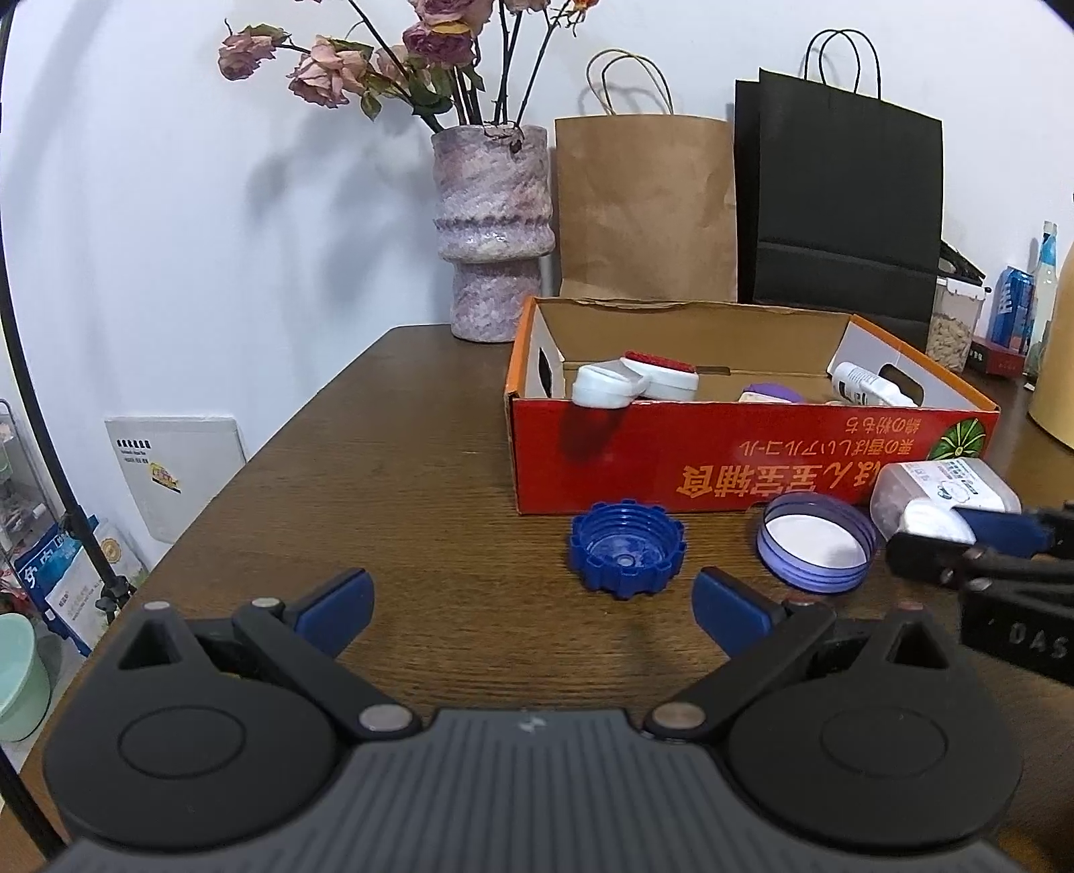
The estimated distance from the brown paper bag @ (646, 186) to the blue ridged cap @ (628, 550) is 434 millimeters.
Width-wise, the blue ridged cap @ (628, 550) comes in at 52 millimeters.
Between the blue ridged cap @ (628, 550) and the brown paper bag @ (646, 186), the object deeper in the scene is the brown paper bag.
